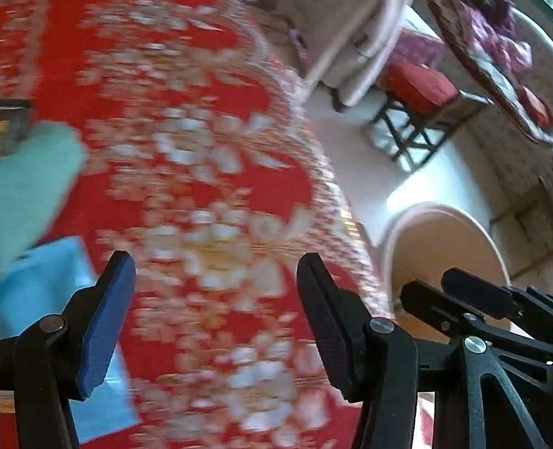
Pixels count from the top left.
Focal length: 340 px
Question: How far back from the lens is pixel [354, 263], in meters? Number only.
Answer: 0.272

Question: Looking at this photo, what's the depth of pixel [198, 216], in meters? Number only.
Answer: 0.240

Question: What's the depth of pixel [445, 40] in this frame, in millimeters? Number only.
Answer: 1951

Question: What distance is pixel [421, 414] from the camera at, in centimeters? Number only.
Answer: 24.3

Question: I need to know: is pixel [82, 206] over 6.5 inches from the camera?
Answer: yes

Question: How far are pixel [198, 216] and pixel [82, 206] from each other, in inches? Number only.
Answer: 3.3

